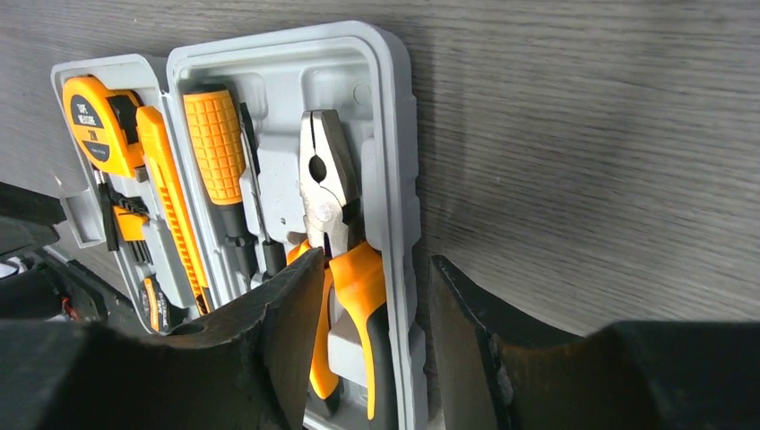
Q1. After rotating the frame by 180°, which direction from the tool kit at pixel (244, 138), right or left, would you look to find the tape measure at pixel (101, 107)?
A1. Right.

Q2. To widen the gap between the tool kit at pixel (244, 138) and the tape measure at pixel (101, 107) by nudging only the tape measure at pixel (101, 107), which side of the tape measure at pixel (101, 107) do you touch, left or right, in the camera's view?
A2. Right.

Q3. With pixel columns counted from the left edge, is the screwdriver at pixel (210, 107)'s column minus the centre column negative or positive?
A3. Negative.

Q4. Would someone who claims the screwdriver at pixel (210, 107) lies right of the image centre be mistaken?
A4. Yes.

